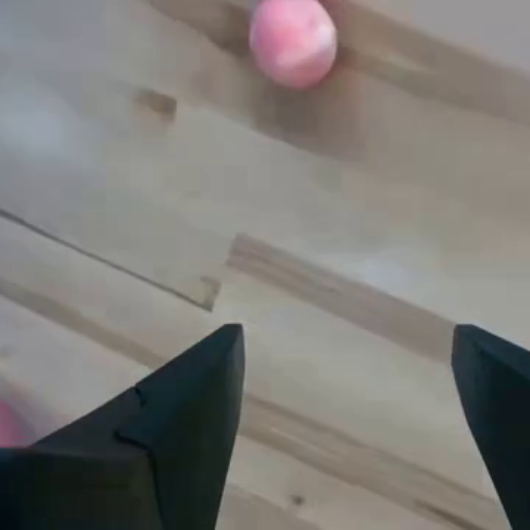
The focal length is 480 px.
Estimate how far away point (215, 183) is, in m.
0.214
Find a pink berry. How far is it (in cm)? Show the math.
Location: (293, 34)
Endpoints: (251, 44), (336, 44)
Apparent span = 336 - 251 = 85 px
True span ≈ 3.1 cm
Distance from the camera = focal length · true span / apparent span = 480 · 3.1 / 85 = 17.5 cm
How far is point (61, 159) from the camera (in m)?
0.229
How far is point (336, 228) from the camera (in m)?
0.207
